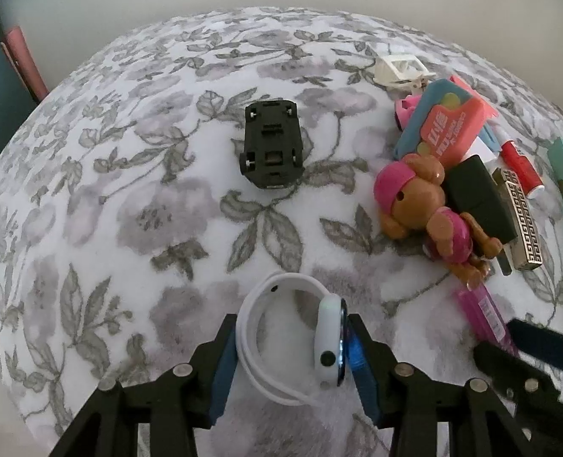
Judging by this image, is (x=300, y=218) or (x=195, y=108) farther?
(x=195, y=108)

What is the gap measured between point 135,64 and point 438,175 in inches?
16.68

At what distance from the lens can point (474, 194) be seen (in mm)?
110

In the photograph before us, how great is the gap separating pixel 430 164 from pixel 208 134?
15.6cm

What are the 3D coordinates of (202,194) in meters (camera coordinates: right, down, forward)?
(-0.050, -0.022, 0.161)

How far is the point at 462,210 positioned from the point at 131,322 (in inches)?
7.57

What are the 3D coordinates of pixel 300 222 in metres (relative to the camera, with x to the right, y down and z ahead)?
(0.011, -0.003, 0.147)

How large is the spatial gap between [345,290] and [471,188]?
89 mm

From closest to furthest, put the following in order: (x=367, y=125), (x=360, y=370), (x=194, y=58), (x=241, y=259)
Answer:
(x=360, y=370)
(x=241, y=259)
(x=367, y=125)
(x=194, y=58)

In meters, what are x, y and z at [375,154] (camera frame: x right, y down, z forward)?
(0.065, -0.053, 0.169)

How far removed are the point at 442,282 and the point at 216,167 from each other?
15.9 centimetres

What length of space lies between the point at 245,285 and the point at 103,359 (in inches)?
3.95

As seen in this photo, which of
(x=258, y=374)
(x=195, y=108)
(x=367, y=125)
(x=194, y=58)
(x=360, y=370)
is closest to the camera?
(x=360, y=370)

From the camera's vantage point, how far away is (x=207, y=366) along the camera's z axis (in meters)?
0.076

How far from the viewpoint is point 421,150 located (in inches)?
5.67

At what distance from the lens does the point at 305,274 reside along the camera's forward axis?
13.2 cm

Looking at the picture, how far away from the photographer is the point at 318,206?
151 mm

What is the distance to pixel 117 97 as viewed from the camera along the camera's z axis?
0.251 m

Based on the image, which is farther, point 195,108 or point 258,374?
point 195,108

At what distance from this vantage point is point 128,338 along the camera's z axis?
0.393 ft

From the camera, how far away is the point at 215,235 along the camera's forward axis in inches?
5.75

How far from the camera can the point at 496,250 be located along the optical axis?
0.092 m

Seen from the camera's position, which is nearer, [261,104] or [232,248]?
[232,248]
